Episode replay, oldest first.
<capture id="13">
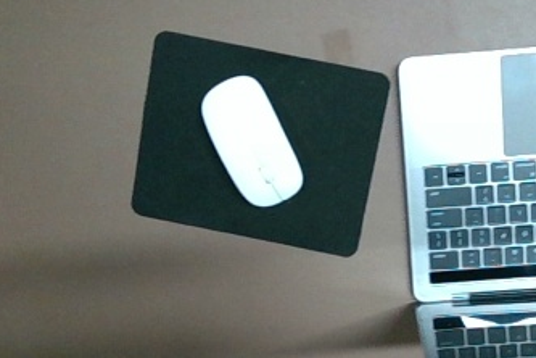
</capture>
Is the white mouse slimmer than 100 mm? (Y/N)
Y
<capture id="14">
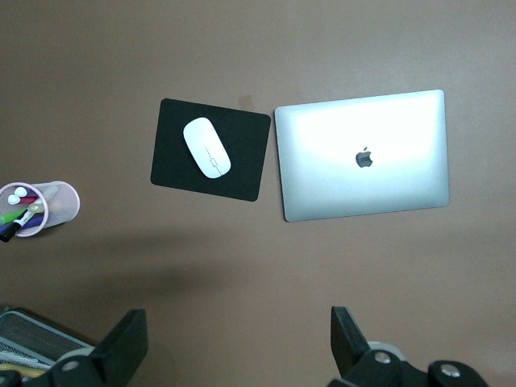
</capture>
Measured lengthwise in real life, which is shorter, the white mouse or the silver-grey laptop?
The white mouse
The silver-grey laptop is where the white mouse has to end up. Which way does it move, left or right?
Right
